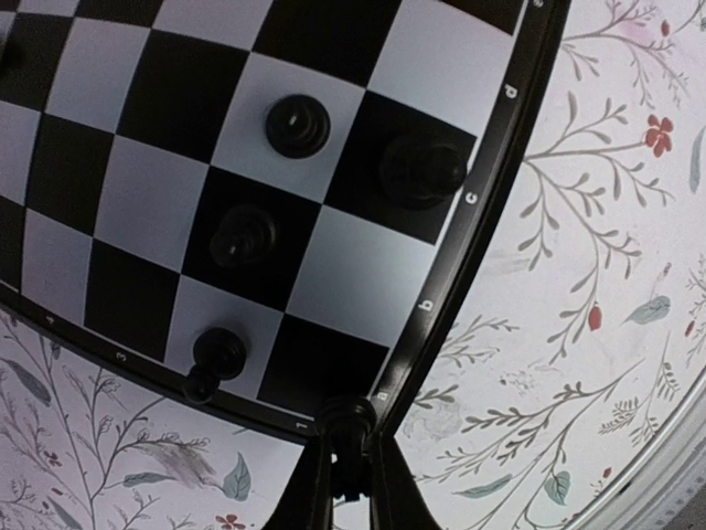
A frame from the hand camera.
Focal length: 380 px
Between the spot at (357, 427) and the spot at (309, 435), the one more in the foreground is the spot at (357, 427).
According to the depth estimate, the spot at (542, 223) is 11.5cm from the camera.
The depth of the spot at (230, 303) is 10.1cm.
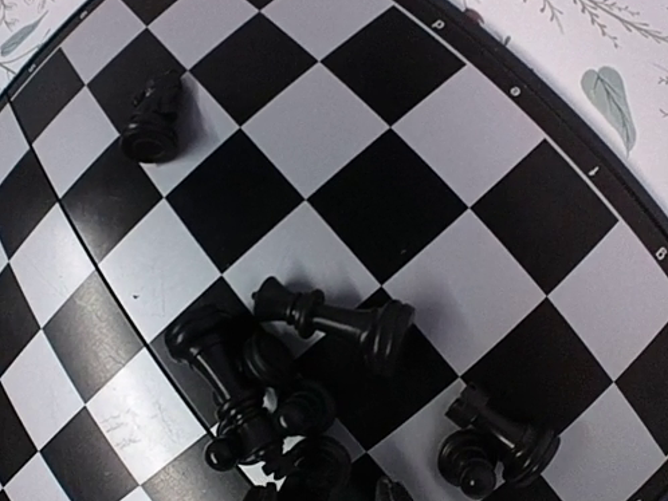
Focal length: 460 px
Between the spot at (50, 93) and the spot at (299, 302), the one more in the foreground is the spot at (299, 302).
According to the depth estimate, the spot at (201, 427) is 12.0cm from the camera.
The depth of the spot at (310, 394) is 10.8cm.
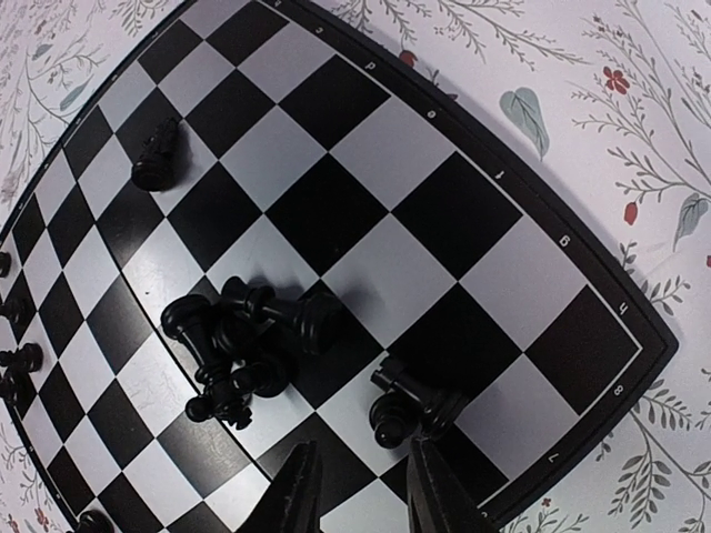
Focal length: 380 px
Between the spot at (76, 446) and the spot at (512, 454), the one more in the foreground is the spot at (512, 454).
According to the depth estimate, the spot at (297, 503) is 6.5cm from the camera.
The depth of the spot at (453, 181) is 12.1cm.
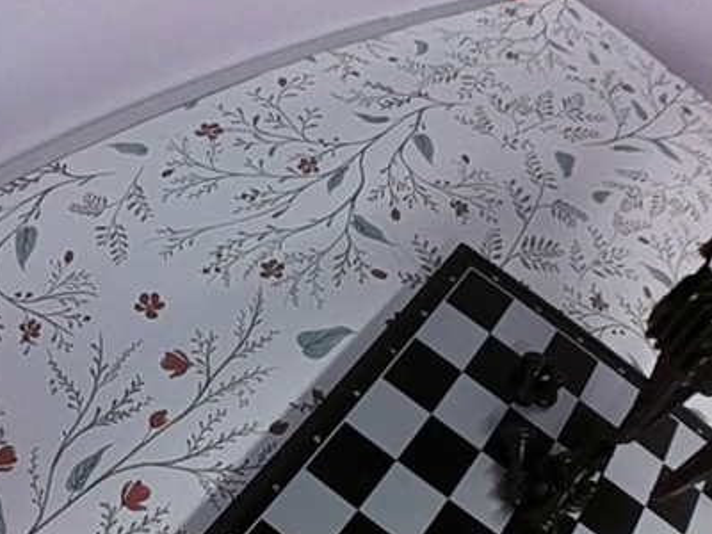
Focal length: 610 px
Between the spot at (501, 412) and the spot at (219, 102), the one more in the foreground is the spot at (501, 412).
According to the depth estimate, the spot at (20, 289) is 31.6cm from the camera.
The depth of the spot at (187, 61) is 45.3cm.
